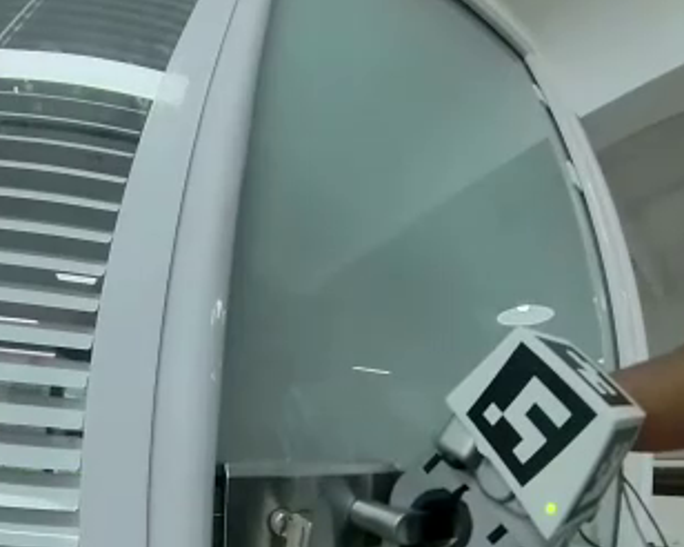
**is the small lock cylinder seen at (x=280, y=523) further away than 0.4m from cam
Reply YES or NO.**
NO

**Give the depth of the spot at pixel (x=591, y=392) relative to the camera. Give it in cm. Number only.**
13.9

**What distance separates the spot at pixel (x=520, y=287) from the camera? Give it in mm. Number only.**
507

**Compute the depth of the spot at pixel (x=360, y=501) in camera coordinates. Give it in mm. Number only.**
210

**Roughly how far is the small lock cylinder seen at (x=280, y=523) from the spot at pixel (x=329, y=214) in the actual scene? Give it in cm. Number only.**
25.7

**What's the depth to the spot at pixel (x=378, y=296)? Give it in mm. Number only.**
314

